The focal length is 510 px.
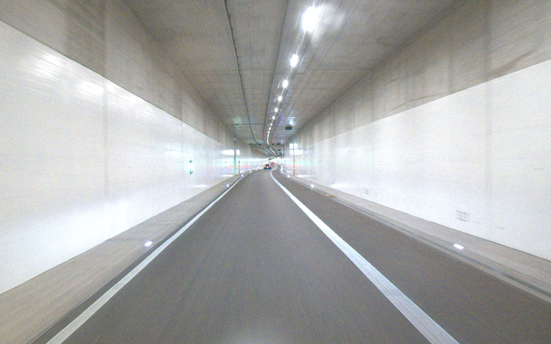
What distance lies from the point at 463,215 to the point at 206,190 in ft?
58.9

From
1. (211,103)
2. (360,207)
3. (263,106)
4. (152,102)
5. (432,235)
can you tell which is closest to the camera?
(432,235)

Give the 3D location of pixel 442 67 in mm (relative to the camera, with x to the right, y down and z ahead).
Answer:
(4090, -2448, 12460)

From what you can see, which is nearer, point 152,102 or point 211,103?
point 152,102

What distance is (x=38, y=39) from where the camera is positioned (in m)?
6.75

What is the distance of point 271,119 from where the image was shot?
4277 centimetres

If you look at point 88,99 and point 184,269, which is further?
point 88,99

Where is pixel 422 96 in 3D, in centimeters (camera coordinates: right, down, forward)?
(407, -200, 1411)

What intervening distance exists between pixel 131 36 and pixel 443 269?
332 inches

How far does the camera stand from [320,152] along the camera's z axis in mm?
37179

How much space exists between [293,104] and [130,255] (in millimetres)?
25138

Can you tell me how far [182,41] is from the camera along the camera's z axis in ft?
49.4

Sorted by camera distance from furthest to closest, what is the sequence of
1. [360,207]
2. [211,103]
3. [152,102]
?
[211,103], [360,207], [152,102]

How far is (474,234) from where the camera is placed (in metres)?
10.4

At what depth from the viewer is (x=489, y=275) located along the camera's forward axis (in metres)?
7.14

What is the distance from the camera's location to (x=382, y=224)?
1283cm

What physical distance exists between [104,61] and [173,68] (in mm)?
8043

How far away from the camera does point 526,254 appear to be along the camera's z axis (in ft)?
27.5

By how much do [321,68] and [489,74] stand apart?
10.4 m

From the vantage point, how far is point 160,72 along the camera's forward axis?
1519 cm

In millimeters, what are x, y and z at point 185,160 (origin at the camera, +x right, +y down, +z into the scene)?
(-3620, -445, 20535)

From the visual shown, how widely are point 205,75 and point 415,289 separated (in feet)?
54.0
